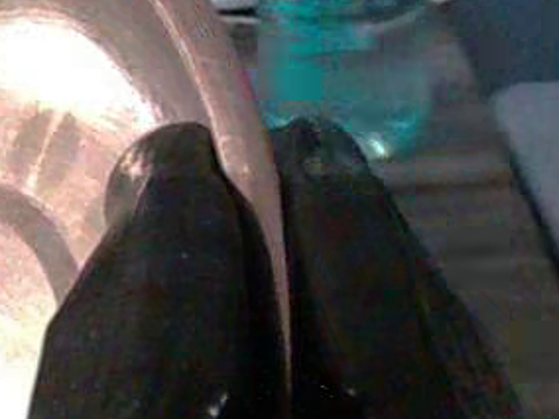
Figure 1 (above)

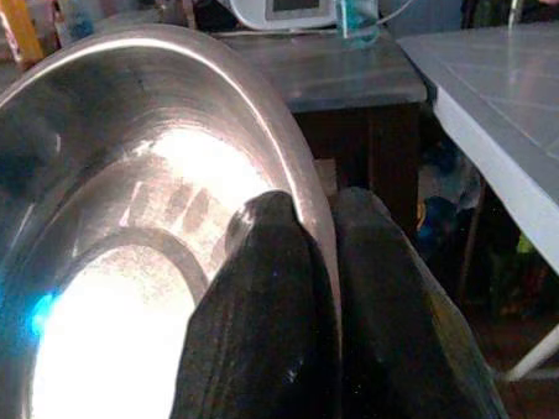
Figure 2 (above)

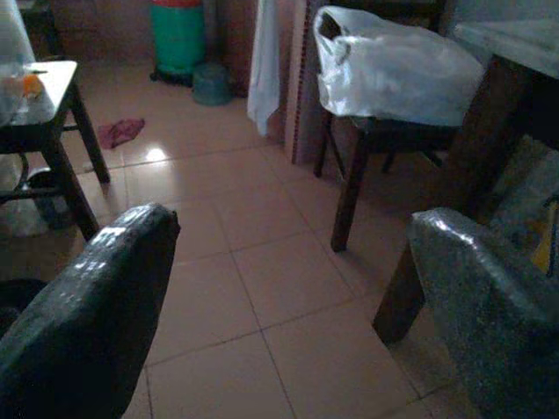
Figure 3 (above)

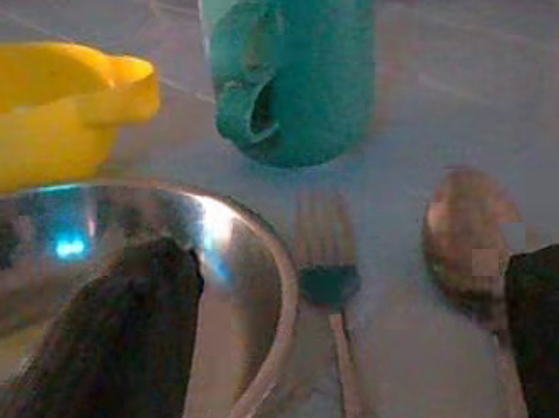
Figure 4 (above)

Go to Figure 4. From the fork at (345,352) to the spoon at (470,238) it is 6.6 cm.
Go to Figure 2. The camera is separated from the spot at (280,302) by 6.4 cm.
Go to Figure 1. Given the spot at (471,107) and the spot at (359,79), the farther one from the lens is the spot at (471,107).
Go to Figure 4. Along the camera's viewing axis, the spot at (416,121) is 38.6 cm out.
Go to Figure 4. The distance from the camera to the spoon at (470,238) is 24.5 cm.
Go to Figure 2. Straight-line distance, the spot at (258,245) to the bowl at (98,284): 10.8 cm.
